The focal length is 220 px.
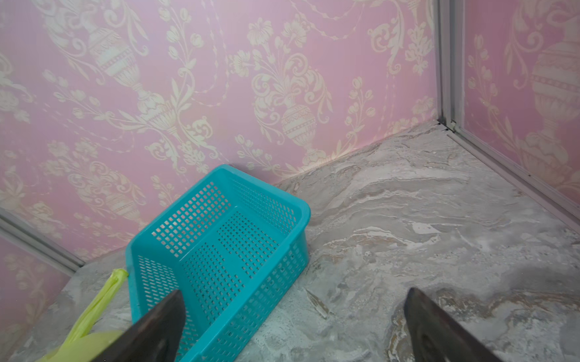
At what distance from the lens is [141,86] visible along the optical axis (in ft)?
1.537

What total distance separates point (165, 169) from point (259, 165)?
247mm

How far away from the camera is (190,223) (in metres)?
0.538

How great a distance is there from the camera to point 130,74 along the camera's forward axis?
0.455m

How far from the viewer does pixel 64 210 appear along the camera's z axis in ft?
2.167

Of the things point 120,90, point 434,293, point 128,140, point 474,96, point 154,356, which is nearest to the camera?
point 154,356

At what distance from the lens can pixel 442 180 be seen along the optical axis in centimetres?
37.7

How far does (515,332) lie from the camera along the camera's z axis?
220 millimetres

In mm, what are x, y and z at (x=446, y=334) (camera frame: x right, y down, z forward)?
(49, 45, 70)

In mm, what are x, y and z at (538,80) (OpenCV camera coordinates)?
(344, -132, 299)

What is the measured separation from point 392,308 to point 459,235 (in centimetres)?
13.4

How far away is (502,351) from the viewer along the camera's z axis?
215 mm

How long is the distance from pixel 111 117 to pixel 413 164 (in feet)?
2.155

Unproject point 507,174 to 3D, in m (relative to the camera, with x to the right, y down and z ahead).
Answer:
(0.341, -0.010, 0.343)

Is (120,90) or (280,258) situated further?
(120,90)

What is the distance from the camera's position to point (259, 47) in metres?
0.432

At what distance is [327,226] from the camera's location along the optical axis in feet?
1.350

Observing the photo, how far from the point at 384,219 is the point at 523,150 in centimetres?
25.3

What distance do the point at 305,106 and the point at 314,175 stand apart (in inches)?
6.06

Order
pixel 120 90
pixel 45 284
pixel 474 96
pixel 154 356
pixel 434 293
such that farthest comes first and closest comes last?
pixel 45 284 > pixel 120 90 > pixel 474 96 > pixel 434 293 > pixel 154 356

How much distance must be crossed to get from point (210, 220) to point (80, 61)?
15.77 inches

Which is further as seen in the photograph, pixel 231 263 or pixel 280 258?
pixel 231 263

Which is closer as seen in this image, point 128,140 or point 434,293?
point 434,293
